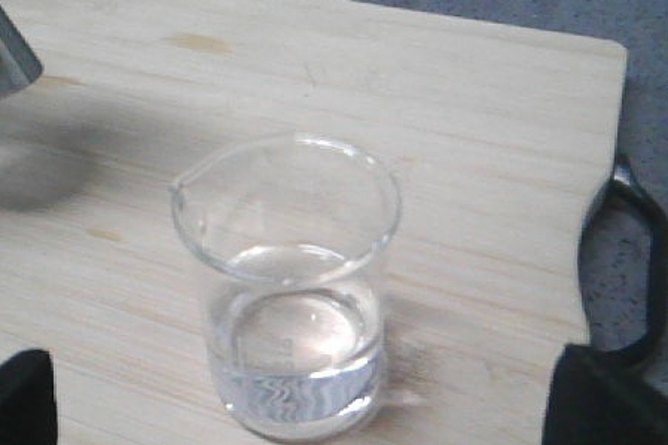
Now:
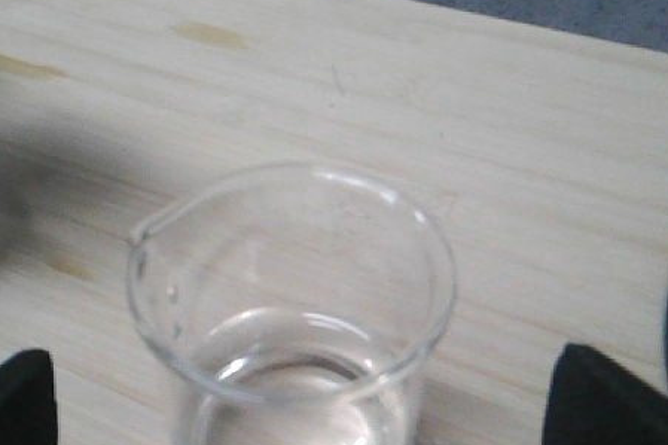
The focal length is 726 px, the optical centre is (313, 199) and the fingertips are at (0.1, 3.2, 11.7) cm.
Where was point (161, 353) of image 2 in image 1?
[204, 258]
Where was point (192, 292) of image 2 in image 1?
[214, 228]
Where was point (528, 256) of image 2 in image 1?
[471, 203]
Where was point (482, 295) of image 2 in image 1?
[435, 234]
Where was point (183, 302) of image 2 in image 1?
[210, 233]
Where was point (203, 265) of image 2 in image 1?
[221, 209]
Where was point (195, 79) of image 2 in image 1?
[189, 81]
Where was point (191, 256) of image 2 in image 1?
[212, 203]
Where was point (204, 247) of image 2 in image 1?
[220, 198]
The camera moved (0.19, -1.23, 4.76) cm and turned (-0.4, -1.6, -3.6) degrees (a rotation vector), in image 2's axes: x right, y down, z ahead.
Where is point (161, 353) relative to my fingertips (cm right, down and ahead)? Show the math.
Same point in image 1: (204, 258)
Lens distortion: small
With the camera's turn undone = (204, 258) rotated by (0.4, 1.6, 3.6) degrees = (221, 246)
Shift in y = 246 - 353 = -107 px
Pixels from centre = 246 - 199 = 47 px
Depth = (focal length · move down - pixels from centre · move ahead) / shift = (726 · (-1.23) - 47 · 4.76) / (-107) = (-892.98 - 223.72) / (-107) = -1116.7 / (-107) = 10.4 cm
Right of the camera = (x - centre x) · depth / focal length = (161 - 313) · 10.4 / 726 = -2.2 cm
Down from the camera = (y - centre y) · depth / focal length = (353 - 199) · 10.4 / 726 = 2.2 cm
From the fingertips = (right, down, depth) - fingertips = (-2.2, 2.2, 10.4) - (0.1, 3.2, 11.7) = (-2.3, -1.0, -1.3) cm
Between the fingers? maybe
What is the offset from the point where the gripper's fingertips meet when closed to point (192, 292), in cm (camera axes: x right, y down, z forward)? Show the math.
Same point in image 1: (214, 228)
Lens distortion: small
With the camera's turn undone = (214, 228) rotated by (0.4, 1.6, 3.6) degrees = (233, 217)
Shift in y = 217 - 292 = -75 px
Pixels from centre = 217 - 199 = 18 px
Depth = (focal length · move down - pixels from centre · move ahead) / shift = (726 · (-1.23) - 18 · 4.76) / (-75) = (-892.98 - 85.68) / (-75) = -978.66 / (-75) = 13.0 cm
Right of the camera = (x - centre x) · depth / focal length = (192 - 313) · 13.0 / 726 = -2.2 cm
Down from the camera = (y - centre y) · depth / focal length = (292 - 199) · 13.0 / 726 = 1.7 cm
From the fingertips = (right, down, depth) - fingertips = (-2.2, 1.7, 13.0) - (0.1, 3.2, 11.7) = (-2.3, -1.5, 1.3) cm
Between the fingers? no
